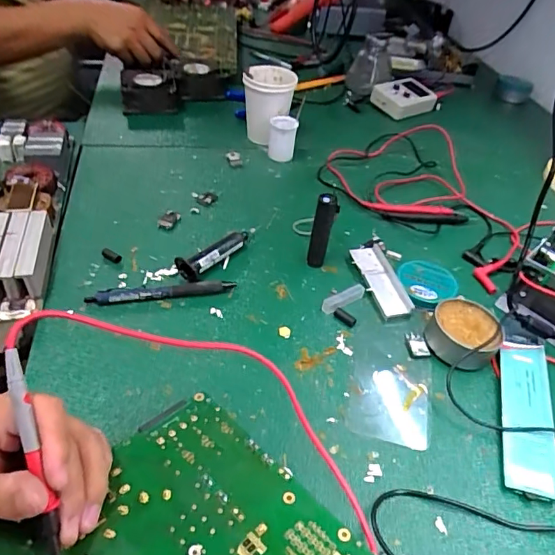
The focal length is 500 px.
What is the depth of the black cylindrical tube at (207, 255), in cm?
51.4
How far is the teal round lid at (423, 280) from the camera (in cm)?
52.3
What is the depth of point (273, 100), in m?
0.660
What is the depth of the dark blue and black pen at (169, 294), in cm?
47.4
